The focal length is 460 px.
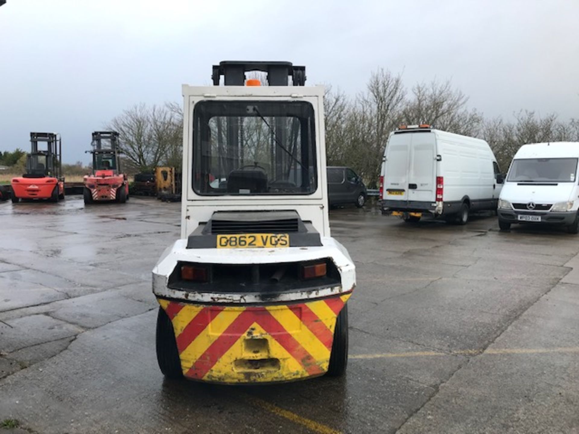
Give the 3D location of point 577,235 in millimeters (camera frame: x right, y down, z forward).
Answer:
(7921, 510, 12633)

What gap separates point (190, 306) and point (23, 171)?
42688 mm

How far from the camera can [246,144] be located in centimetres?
434

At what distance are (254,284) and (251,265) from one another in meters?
0.14

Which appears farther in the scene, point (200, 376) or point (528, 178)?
point (528, 178)

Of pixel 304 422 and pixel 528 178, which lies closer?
pixel 304 422

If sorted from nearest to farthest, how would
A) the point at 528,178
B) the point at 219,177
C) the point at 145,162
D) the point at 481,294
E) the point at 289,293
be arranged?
the point at 289,293 < the point at 219,177 < the point at 481,294 < the point at 528,178 < the point at 145,162

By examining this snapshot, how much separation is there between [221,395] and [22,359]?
2.11 metres

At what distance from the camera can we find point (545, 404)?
11.5 feet

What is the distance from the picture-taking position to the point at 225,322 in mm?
3109

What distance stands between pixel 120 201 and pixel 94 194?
1593mm

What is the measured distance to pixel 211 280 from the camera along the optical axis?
3.26 meters

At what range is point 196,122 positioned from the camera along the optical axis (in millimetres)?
4195

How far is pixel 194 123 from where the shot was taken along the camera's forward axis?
4.19m

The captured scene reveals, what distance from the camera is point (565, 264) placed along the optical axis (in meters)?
8.80

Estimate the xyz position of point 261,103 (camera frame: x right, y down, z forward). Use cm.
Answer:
(-26, -104, 421)

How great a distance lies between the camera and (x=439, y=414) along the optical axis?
3.36m

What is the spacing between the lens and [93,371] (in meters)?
4.11

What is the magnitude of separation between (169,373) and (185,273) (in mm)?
1070

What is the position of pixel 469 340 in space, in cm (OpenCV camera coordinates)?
(189, 130, 482)

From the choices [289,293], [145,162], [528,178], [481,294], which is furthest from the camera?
[145,162]

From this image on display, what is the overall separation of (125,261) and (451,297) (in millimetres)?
6183
